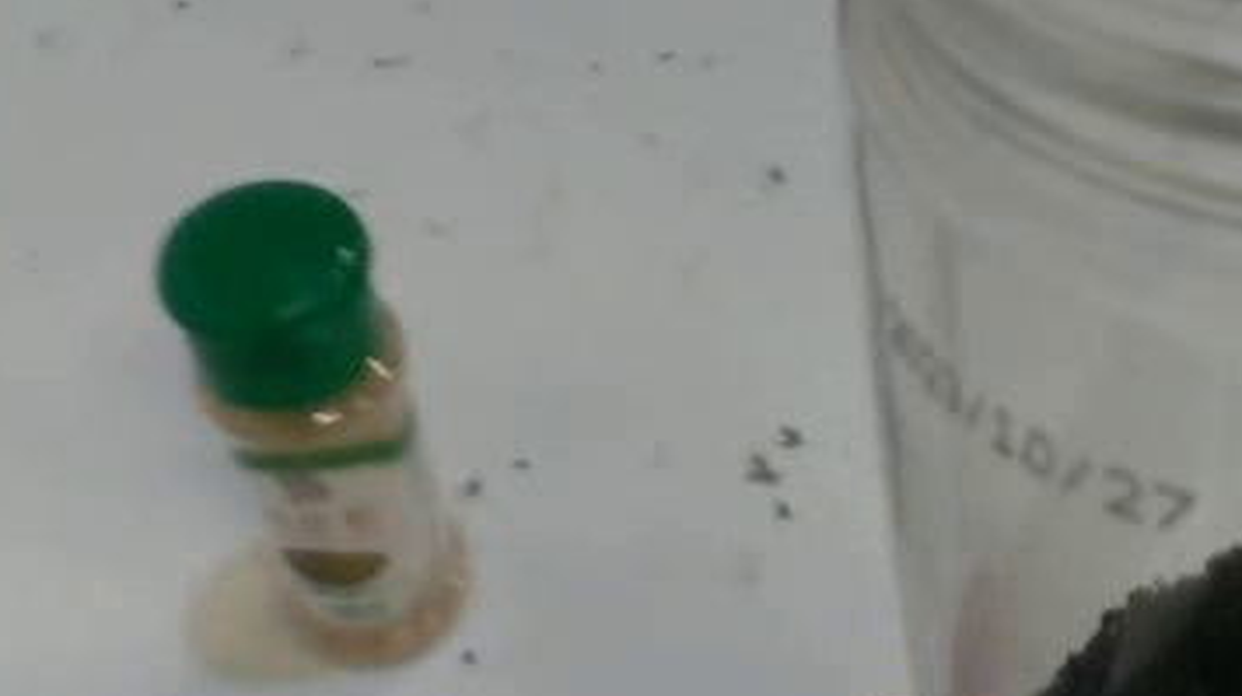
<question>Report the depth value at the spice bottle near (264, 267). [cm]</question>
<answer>35.9 centimetres</answer>
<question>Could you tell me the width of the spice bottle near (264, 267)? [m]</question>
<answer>0.032 metres</answer>
